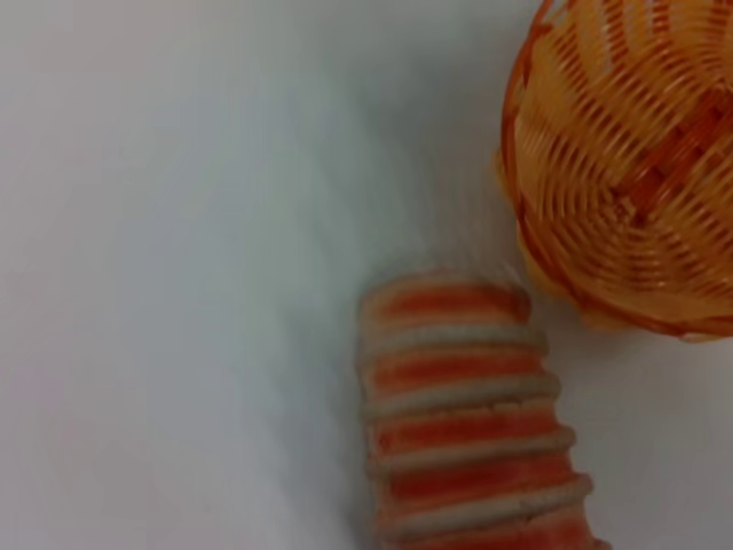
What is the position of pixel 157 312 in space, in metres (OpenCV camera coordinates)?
(-0.063, 0.010, 0.219)

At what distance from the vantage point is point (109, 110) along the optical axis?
24.0cm

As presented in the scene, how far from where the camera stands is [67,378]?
0.21 m

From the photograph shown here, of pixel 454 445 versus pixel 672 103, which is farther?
pixel 672 103

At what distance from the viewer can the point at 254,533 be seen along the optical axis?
0.20 m

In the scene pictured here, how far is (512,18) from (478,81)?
0.04m

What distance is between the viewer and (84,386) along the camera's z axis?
0.682 feet

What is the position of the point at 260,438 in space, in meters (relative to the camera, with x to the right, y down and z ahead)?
(-0.030, 0.048, 0.211)

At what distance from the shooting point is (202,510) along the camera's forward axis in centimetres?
20.2

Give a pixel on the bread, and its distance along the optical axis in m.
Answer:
[464, 418], 0.186 m

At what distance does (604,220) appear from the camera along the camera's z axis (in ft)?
0.77

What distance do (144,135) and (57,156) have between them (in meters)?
0.03

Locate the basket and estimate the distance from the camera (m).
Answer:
(636, 160), 0.247 m

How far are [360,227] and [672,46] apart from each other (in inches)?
5.46

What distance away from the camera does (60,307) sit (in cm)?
21.5

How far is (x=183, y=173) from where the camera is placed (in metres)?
0.24

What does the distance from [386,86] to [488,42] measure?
48mm

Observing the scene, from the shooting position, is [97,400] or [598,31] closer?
[97,400]

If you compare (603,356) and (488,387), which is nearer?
(488,387)
